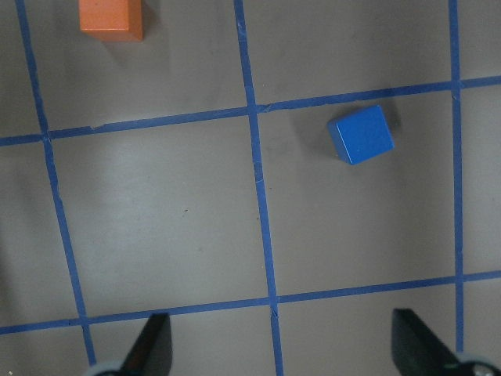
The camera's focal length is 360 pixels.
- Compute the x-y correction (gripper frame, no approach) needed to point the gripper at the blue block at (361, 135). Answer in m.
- right 0.10 metres; up 0.09 metres
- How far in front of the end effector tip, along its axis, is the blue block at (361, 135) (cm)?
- 23 centimetres
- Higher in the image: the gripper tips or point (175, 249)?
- point (175, 249)
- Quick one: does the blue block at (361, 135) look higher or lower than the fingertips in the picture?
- higher
